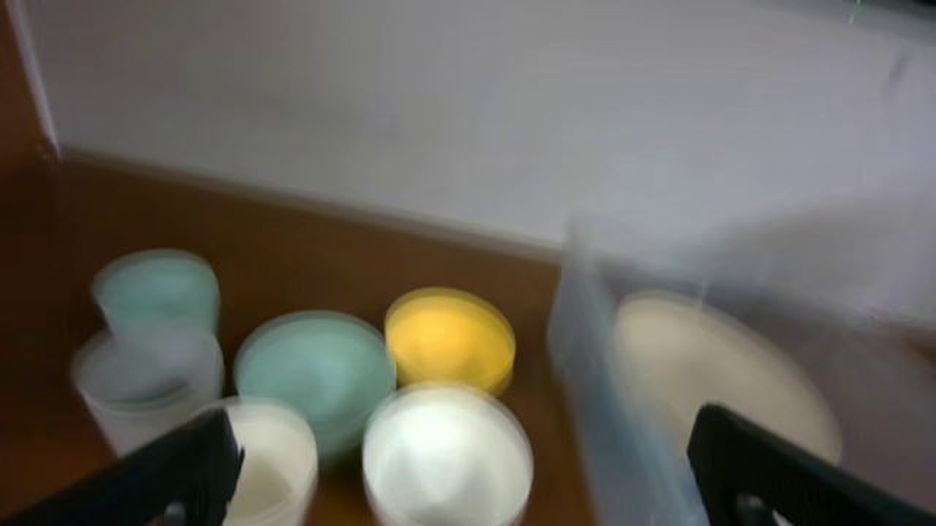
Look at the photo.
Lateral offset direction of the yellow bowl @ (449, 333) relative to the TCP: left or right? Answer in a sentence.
Pretty sure it's left.
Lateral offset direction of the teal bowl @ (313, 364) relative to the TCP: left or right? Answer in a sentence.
Pretty sure it's left.
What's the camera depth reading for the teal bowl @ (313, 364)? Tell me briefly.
Depth: 417 mm.
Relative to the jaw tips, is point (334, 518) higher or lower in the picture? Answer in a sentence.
Point (334, 518) is lower in the picture.
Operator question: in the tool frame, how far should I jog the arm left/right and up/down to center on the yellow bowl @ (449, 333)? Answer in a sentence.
It's 20 mm left and 203 mm down.
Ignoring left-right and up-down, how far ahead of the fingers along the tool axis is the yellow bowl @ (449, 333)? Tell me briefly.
331 mm more.
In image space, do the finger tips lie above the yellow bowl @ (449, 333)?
No.
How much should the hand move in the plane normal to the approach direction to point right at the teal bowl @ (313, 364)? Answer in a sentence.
It's 137 mm left and 190 mm down in the gripper's frame.
